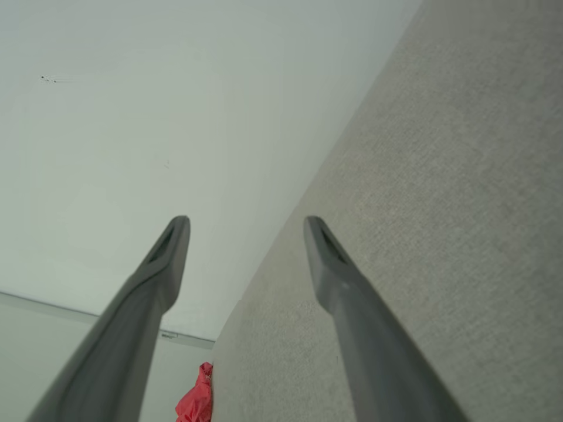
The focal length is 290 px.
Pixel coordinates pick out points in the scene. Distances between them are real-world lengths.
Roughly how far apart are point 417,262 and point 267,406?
0.25 meters

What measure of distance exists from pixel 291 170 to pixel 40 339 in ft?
3.09

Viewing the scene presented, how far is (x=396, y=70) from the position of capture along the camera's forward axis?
0.33 meters

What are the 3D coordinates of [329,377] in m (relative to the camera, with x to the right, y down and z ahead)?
(0.040, 0.142, 0.250)

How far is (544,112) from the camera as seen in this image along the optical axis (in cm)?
16.4

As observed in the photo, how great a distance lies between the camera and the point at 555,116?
0.16 m

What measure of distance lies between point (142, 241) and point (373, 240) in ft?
2.17

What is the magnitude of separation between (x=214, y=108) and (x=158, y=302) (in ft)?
1.74

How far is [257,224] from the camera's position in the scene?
2.349 ft

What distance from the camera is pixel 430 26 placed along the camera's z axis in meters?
0.30

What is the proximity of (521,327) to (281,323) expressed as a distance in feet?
0.85

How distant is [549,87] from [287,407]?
1.061 feet

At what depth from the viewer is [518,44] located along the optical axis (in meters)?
0.19

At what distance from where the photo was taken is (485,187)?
18.1cm

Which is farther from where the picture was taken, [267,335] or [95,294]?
[95,294]

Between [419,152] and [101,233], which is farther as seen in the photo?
[101,233]

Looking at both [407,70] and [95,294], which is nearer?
[407,70]

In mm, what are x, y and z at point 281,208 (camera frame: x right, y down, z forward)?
(-1, -6, 690)

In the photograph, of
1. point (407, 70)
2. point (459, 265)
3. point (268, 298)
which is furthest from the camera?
point (268, 298)

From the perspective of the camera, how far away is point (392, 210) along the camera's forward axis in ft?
0.82

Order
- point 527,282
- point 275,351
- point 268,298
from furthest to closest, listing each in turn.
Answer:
point 268,298 → point 275,351 → point 527,282

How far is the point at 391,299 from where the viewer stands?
8.61 inches

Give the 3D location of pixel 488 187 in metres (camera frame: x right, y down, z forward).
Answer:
(0.119, -0.014, 0.180)
